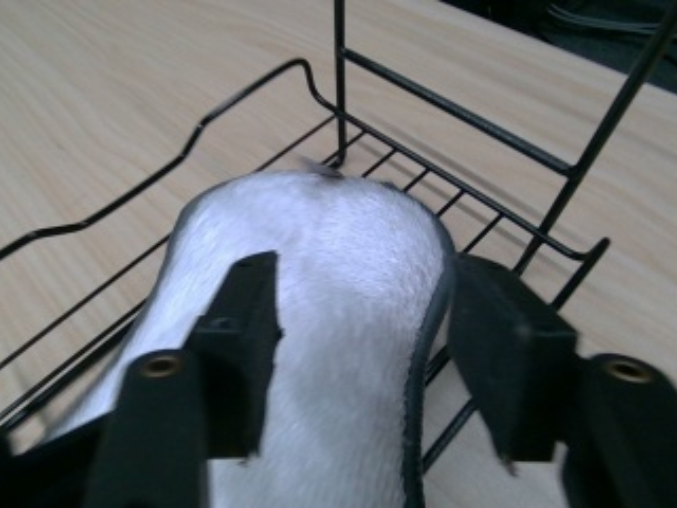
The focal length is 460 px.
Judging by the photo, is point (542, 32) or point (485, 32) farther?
point (542, 32)

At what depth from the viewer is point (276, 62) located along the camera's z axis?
0.294 meters

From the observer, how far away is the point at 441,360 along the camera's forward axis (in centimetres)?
18.1

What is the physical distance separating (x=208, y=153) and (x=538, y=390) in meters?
0.222

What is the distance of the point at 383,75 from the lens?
180mm

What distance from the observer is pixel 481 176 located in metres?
0.234

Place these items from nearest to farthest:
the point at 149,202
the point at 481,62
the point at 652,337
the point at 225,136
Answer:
the point at 652,337
the point at 149,202
the point at 225,136
the point at 481,62

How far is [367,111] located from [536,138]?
92 mm

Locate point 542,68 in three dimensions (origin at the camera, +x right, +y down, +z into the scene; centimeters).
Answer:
(12.1, -11.0, 27.6)

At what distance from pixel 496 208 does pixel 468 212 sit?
4.3 cm

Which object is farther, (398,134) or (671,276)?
(398,134)

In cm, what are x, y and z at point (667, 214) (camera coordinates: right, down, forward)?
(15.0, -1.8, 21.6)

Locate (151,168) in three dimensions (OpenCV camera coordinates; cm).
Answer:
(-10.3, -4.7, 24.8)

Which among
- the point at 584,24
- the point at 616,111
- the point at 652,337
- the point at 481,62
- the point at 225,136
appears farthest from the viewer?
the point at 584,24

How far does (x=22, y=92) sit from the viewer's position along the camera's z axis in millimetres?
291

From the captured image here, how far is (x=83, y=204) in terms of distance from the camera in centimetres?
23.5

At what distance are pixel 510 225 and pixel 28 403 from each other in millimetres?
221

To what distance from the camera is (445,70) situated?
0.279 meters

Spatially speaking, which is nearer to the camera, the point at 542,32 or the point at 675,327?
the point at 675,327

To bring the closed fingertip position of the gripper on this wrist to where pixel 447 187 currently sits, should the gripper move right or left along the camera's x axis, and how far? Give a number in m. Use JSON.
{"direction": "right", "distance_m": 0.050}

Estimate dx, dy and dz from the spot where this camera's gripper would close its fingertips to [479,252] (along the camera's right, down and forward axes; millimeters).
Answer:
(59, -7, 97)

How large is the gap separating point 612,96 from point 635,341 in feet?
0.490

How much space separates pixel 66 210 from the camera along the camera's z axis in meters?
0.233

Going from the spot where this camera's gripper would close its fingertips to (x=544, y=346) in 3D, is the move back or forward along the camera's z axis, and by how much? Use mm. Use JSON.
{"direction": "back", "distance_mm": 45}

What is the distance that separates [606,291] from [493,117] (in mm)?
112

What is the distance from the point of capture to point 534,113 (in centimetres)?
25.6

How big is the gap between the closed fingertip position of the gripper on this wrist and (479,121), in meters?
0.086
